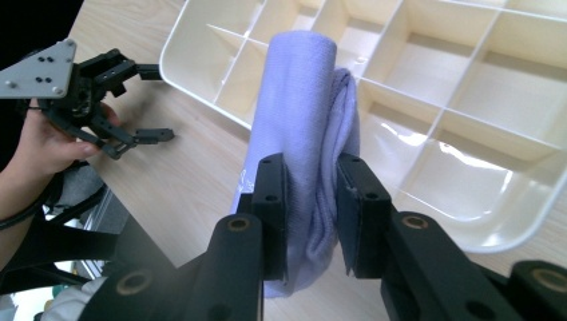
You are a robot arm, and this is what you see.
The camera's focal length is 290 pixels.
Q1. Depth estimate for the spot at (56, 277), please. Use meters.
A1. 1.361 m

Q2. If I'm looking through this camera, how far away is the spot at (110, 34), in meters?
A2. 0.465 m

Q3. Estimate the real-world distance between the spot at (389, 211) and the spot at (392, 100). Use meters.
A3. 0.159 m

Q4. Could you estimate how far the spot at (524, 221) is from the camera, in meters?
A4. 0.133 m

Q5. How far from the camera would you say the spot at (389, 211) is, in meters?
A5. 0.072 m

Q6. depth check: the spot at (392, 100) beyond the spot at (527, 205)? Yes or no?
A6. yes

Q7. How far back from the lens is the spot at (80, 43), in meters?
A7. 0.510 m

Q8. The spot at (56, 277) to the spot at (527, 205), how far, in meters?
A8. 1.782 m

